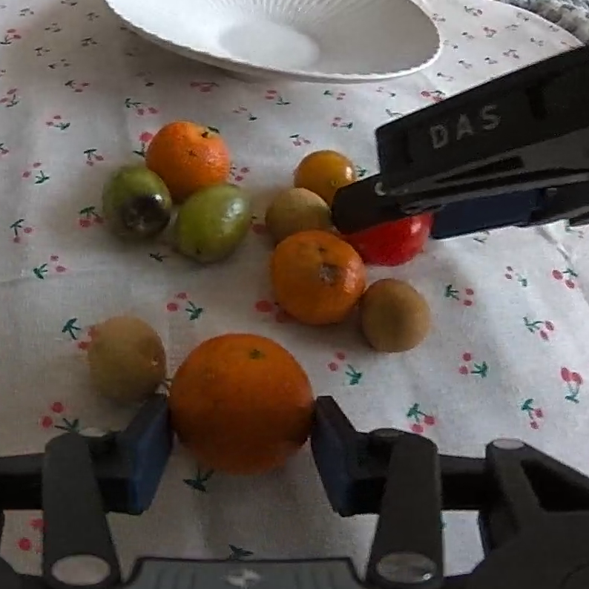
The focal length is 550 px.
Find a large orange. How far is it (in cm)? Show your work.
Pixel: (190, 155)
Edges: (154, 172), (223, 140)
Span in the image = sqrt((223 - 154)**2 + (172 - 140)**2) = 76 px
Physical span ~ 3.3 cm
Distance = focal length * physical span / span in the image = 550 * 3.3 / 76 = 23.9 cm
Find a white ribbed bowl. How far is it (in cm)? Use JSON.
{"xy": [256, 11], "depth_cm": 36.6}
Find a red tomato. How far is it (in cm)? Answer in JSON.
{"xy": [392, 242], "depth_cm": 21.8}
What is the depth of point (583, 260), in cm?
25.4
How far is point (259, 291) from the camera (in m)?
0.21
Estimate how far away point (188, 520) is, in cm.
15.2
